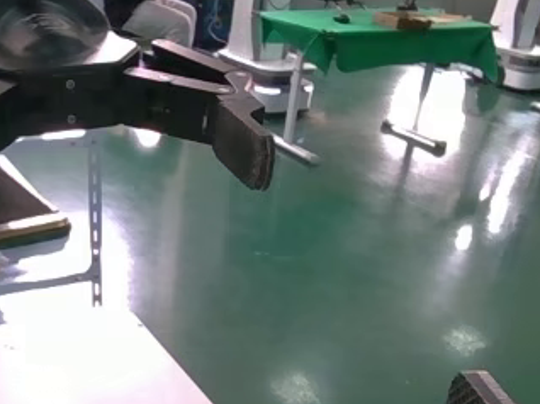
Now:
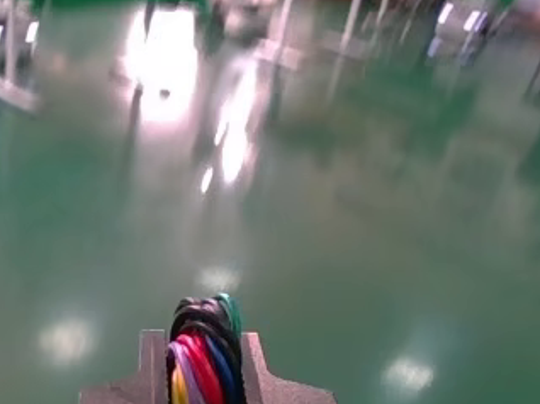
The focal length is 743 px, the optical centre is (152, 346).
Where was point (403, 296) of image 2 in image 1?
out of view
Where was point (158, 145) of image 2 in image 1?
[422, 198]
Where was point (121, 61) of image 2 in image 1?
[396, 115]
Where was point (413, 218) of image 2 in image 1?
out of view
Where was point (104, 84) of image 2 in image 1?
[377, 136]
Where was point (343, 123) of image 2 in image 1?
out of view
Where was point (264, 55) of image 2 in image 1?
out of view
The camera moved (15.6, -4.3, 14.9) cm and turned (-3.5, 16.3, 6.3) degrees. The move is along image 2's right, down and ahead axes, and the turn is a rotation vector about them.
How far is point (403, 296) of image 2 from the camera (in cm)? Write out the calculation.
In image 1: out of view, so can't triangulate
Depth ≈ 256.6 cm
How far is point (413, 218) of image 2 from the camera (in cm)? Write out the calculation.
In image 1: out of view, so can't triangulate
Depth ≈ 309.8 cm
